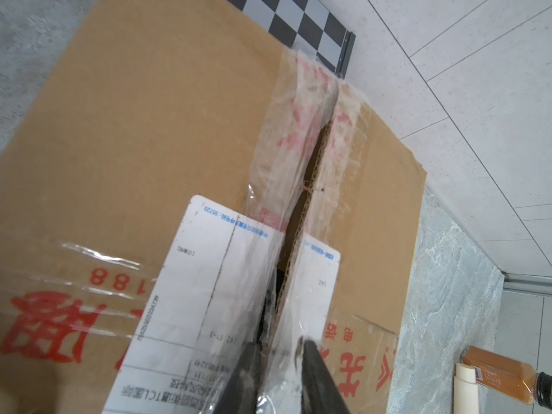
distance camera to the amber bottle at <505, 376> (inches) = 13.5
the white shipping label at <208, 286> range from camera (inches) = 3.6
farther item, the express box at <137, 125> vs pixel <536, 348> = pixel <536, 348>
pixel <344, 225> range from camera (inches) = 4.8
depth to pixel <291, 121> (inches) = 4.6
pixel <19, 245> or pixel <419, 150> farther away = pixel <419, 150>
